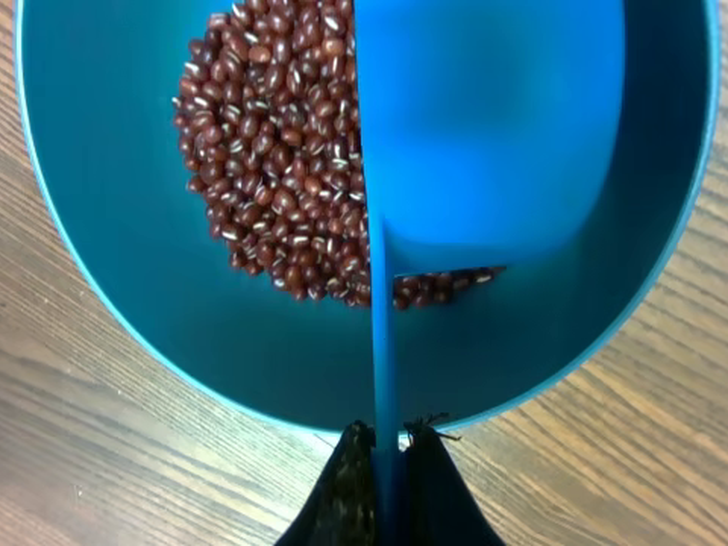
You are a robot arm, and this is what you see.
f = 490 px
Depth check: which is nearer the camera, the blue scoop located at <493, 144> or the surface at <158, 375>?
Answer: blue scoop located at <493, 144>
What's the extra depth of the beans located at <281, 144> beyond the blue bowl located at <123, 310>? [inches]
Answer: 0.9
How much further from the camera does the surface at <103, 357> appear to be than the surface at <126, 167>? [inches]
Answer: 4.9
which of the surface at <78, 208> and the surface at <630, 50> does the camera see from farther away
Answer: surface at <78, 208>
